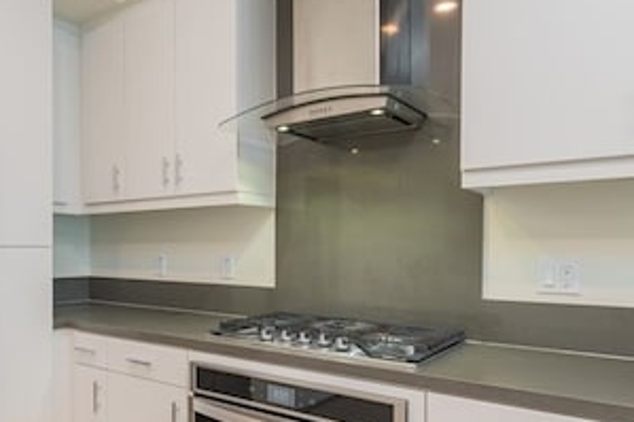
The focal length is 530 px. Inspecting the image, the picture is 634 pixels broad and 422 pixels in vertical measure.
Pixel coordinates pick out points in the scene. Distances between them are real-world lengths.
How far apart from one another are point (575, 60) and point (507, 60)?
0.16m

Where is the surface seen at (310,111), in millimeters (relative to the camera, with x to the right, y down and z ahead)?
(-51, -350, 1986)

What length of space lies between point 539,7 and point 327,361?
1178mm

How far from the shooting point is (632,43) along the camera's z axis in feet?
5.48

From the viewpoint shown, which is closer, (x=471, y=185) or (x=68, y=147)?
(x=471, y=185)

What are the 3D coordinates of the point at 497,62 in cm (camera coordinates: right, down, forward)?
(49, -43, 181)

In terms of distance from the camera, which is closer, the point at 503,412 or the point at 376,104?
the point at 503,412

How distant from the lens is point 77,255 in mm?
2960

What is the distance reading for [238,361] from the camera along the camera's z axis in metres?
1.80

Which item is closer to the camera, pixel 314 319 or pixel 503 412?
pixel 503 412

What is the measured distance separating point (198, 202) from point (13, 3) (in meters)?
1.19

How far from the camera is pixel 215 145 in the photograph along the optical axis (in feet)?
7.50

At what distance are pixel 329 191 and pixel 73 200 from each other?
137 centimetres

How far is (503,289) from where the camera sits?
205cm

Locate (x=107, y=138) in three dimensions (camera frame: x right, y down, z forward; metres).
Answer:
(-1.09, -0.38, 2.59)

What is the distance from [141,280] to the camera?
9.27ft

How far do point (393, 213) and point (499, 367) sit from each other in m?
0.77

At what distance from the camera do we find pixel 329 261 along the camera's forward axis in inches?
92.8

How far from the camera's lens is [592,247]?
196 cm

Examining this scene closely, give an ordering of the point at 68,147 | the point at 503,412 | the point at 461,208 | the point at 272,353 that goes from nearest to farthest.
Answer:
the point at 503,412 → the point at 272,353 → the point at 461,208 → the point at 68,147

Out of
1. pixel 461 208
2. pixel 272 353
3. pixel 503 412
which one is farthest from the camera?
pixel 461 208

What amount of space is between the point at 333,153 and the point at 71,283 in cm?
174

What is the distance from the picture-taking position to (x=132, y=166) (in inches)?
98.2
